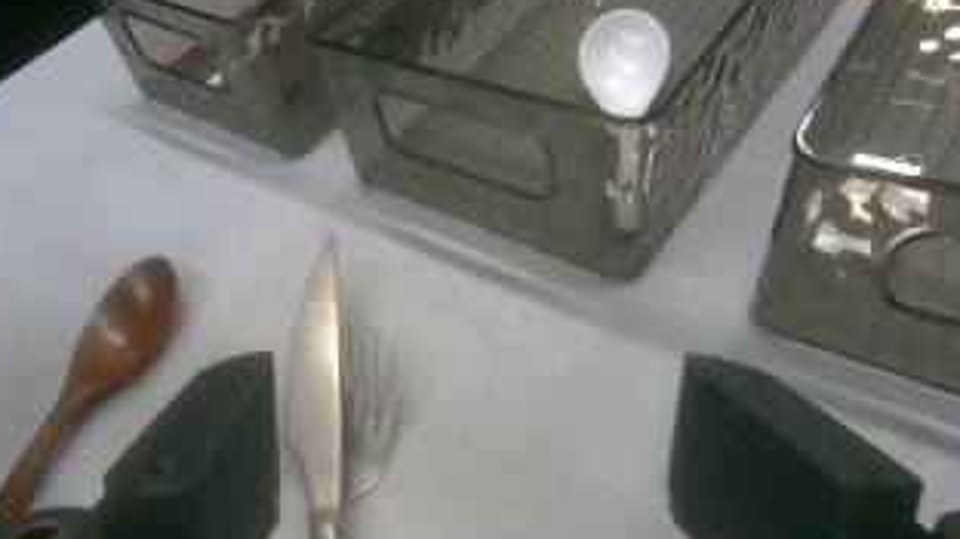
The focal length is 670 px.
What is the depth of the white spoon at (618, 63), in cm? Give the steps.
Real span ≈ 4.0 cm
Endpoints: (580, 63), (666, 63)
Span in pixels = 666 - 580 = 86 px
Distance = focal length * real span / span in pixels = 670 * 4.0 / 86 = 31.2 cm
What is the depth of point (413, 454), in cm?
24.0
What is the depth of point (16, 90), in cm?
46.3
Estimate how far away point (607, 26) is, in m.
0.330
